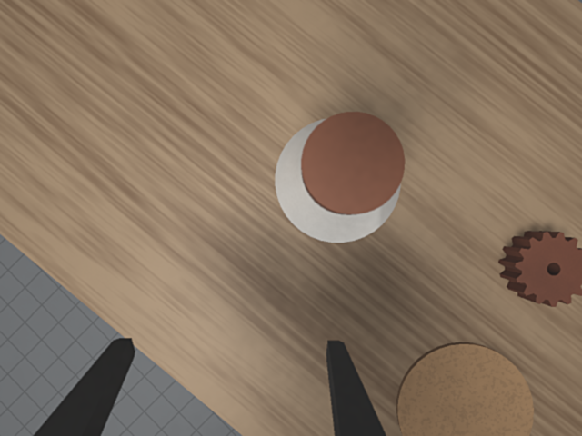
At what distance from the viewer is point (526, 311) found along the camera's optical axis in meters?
0.25

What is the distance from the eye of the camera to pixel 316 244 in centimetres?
25.3

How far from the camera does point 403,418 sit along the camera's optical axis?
0.25 m

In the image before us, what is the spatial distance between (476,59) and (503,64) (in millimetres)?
19

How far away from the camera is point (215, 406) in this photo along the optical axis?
0.26 m

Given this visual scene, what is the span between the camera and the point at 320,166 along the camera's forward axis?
0.10 m

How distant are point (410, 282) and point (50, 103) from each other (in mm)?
286

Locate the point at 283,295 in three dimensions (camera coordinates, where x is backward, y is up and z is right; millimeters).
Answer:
(-254, -55, -5)

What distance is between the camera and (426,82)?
25.1 centimetres

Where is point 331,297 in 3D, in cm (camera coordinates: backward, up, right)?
(-25.2, -5.6, 2.8)

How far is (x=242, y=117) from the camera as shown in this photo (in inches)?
10.04

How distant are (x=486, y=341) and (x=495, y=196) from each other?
3.94 inches

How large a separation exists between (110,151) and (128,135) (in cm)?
1.7

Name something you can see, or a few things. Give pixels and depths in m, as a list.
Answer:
- gear (534, 263): 0.229 m
- coaster (464, 394): 0.245 m
- bottle (340, 176): 0.105 m

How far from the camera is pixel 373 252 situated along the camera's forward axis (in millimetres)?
252
